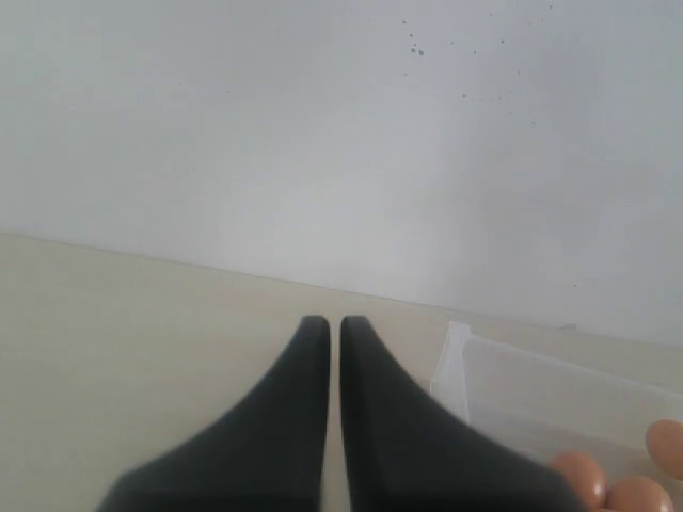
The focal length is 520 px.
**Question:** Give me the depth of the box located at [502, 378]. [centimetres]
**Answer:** 49.1 centimetres.

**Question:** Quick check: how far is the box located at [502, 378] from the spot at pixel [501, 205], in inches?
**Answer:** That's roughly 7.1 inches.

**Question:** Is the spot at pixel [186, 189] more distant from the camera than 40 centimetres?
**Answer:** yes

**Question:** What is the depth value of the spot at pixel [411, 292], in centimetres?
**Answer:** Approximately 62.1 centimetres.

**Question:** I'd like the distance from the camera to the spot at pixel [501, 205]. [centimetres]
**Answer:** That's 56.2 centimetres.

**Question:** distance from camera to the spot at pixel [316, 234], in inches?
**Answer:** Estimated at 23.9 inches.

